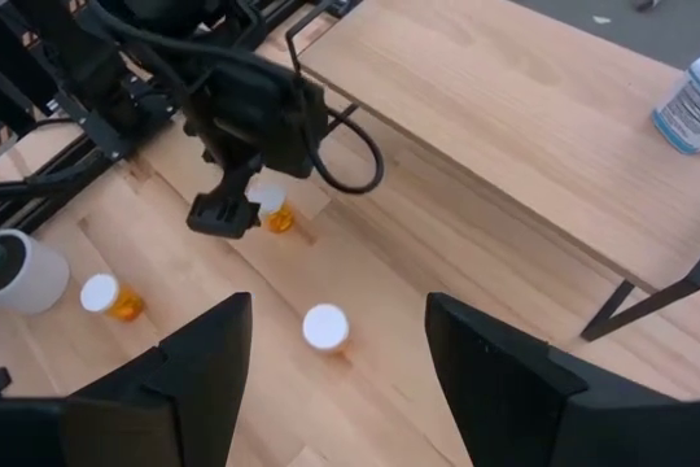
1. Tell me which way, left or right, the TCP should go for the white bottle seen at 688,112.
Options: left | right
right
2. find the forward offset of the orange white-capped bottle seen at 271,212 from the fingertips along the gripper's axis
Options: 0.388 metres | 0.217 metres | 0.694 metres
0.388 metres
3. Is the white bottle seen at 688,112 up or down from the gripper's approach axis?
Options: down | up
up
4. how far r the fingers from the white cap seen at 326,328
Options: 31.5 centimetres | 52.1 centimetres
31.5 centimetres
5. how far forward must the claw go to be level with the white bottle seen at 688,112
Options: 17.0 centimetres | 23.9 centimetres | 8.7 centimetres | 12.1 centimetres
23.9 centimetres
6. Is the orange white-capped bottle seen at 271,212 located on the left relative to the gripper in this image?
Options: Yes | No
Yes
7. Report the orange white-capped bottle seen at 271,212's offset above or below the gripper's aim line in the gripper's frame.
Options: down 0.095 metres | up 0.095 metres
down 0.095 metres
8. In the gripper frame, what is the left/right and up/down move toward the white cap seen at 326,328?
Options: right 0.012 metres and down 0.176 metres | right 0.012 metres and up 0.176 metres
right 0.012 metres and down 0.176 metres
